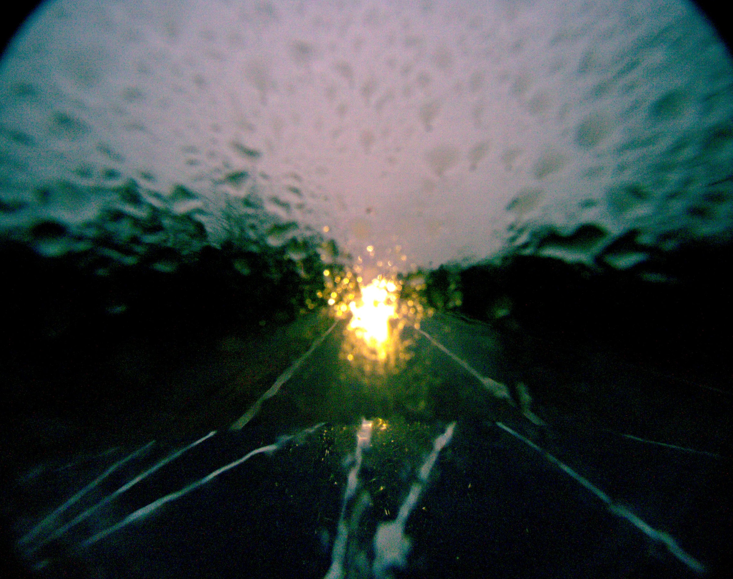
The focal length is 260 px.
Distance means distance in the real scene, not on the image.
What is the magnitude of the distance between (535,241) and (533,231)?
987 millimetres

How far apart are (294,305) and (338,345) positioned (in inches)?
571

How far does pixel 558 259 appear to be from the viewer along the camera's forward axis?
1396cm

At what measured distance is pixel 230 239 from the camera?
22136mm

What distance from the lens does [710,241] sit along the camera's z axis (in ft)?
25.6

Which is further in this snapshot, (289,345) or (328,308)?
(328,308)

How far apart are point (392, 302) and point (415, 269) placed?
90.4ft

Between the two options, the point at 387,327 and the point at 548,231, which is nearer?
the point at 387,327

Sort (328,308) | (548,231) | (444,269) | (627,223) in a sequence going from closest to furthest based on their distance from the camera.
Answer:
(627,223)
(548,231)
(328,308)
(444,269)

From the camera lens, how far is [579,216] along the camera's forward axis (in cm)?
1258

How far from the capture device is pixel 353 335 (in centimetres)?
954

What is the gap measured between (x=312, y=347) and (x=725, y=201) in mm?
11661

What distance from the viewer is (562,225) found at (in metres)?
12.2

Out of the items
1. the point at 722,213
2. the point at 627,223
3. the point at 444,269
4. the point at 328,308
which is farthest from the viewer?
the point at 444,269

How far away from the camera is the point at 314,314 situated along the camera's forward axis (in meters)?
20.5

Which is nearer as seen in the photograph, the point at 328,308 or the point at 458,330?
the point at 458,330

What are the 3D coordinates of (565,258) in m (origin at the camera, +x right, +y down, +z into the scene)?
(10.77, -1.84, 14.01)

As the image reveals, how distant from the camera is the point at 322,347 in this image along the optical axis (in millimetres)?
7713

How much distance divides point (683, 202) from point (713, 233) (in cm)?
176

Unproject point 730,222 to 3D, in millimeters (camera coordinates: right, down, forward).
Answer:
(9322, -1793, 6626)

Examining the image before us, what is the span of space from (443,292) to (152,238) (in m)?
41.0

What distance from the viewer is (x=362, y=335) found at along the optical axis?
31.4 feet

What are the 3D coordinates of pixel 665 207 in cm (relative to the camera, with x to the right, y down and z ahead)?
(890, -253, 769)
